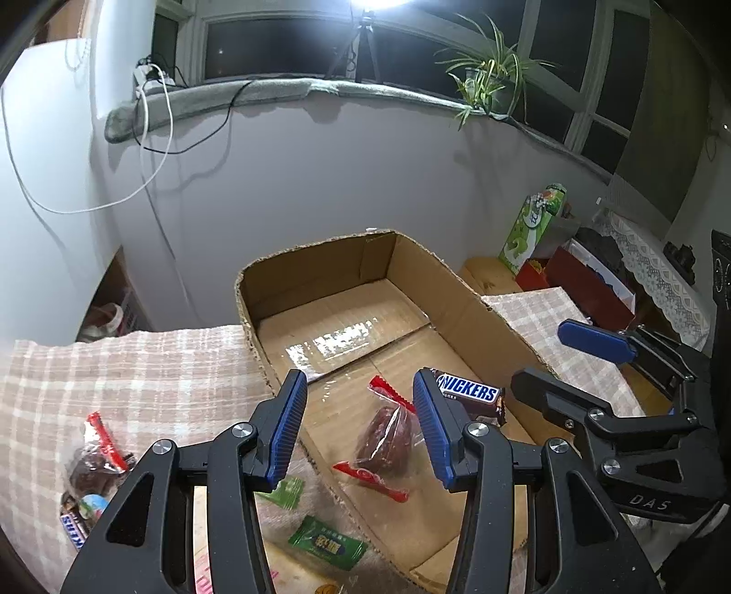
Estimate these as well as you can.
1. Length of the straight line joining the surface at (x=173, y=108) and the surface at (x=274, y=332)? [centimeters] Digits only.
46.7
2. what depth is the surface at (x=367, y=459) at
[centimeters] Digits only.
14.3
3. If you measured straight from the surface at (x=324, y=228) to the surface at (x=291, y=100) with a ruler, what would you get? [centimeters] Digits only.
29.5
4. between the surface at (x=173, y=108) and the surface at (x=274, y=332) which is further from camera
surface at (x=173, y=108)
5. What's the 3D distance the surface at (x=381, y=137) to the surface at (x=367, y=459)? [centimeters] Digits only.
55.1
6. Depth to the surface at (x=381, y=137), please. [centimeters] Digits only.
49.4
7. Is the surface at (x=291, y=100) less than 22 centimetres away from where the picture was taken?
nope
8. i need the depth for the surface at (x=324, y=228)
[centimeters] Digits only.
61.3
